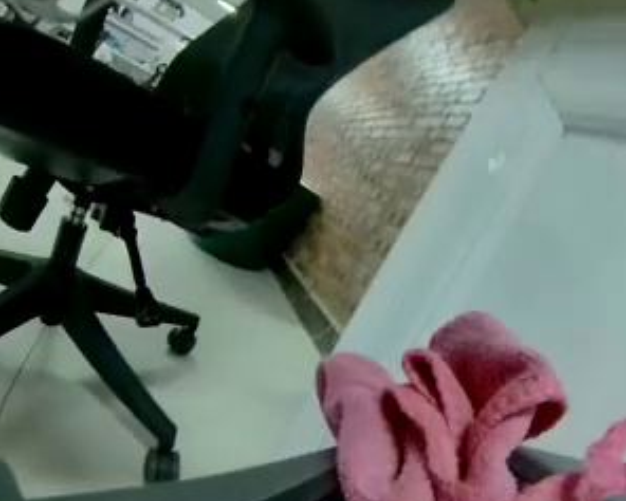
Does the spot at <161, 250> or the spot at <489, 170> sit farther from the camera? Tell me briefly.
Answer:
The spot at <161, 250> is further.
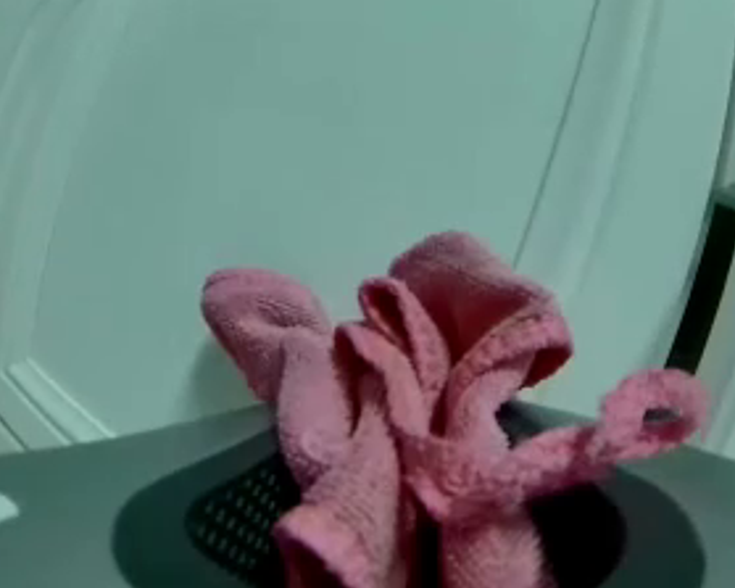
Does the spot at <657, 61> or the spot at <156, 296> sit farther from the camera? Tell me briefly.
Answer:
The spot at <156, 296> is further.
